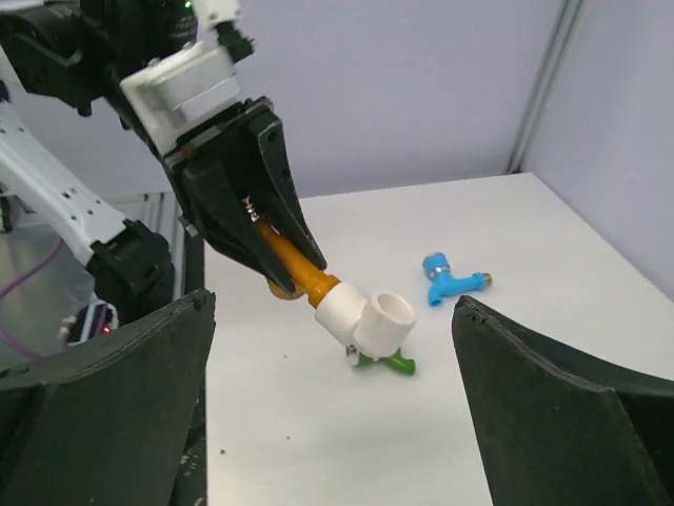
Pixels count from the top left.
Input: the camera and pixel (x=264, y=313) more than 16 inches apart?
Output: Yes
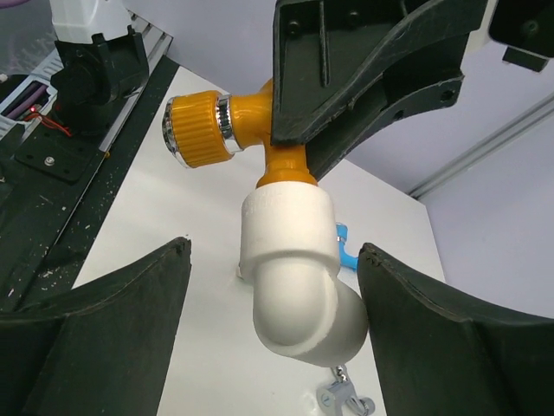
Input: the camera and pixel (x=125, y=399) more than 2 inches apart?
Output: Yes
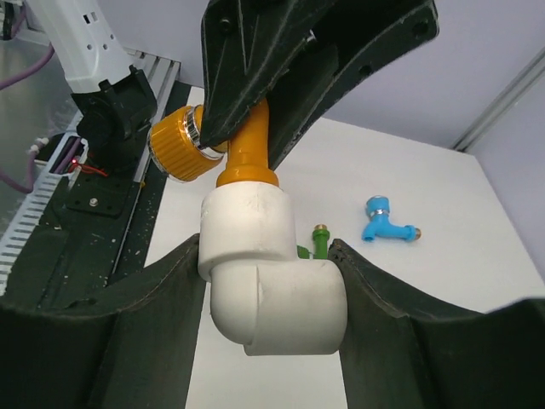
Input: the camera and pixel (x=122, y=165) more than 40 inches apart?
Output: No
